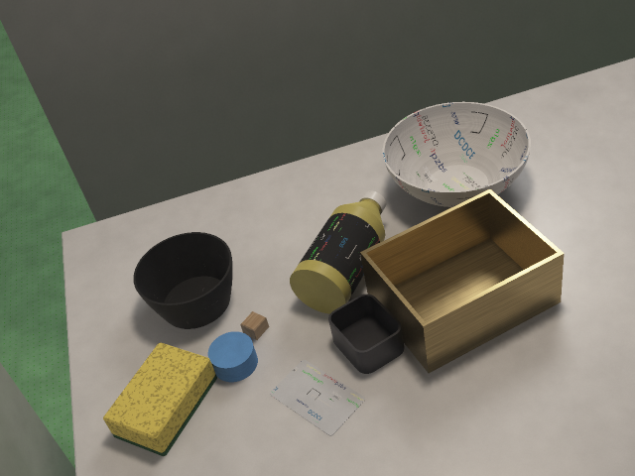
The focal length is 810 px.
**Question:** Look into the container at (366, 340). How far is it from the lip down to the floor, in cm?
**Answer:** 3 cm

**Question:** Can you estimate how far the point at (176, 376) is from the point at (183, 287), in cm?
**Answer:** 16 cm

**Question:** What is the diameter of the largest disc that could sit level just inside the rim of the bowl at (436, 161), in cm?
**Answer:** 17 cm

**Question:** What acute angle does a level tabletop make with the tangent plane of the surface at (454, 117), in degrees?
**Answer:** 65°

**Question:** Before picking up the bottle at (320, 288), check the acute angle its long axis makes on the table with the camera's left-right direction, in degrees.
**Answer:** 63°

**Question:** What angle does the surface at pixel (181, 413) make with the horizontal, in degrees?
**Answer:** 90°

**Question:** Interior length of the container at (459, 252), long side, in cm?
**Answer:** 16 cm

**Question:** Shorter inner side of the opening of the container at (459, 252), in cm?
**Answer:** 11 cm

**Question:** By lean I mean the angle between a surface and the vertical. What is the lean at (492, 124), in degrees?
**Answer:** 28°

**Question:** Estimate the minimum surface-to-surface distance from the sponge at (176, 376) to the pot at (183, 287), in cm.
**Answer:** 3 cm

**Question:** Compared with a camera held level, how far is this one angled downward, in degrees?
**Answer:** 43°

